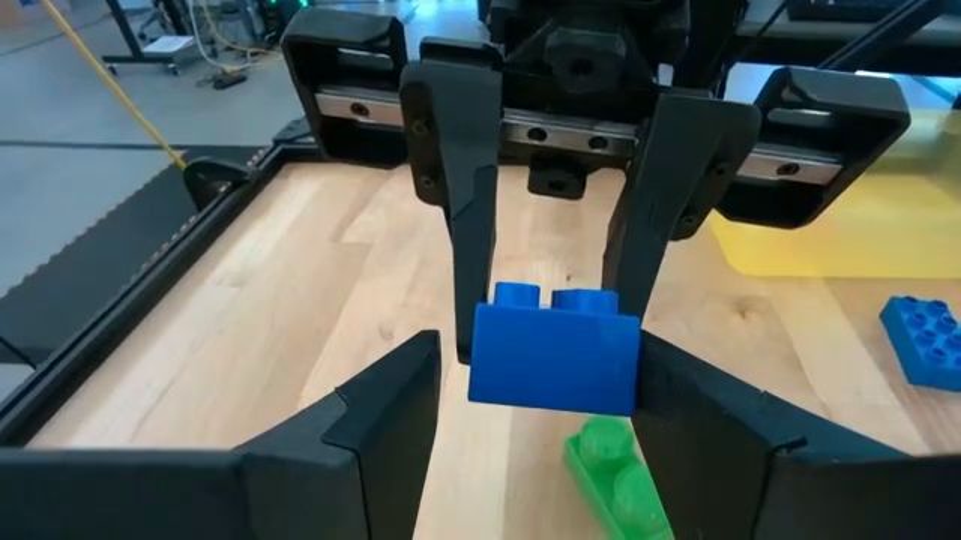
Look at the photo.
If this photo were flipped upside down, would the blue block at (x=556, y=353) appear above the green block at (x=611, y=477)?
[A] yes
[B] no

[B]

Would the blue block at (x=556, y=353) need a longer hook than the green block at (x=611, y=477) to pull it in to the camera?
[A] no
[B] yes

[A]

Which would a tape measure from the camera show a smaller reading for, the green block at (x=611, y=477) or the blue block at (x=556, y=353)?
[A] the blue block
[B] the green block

[A]

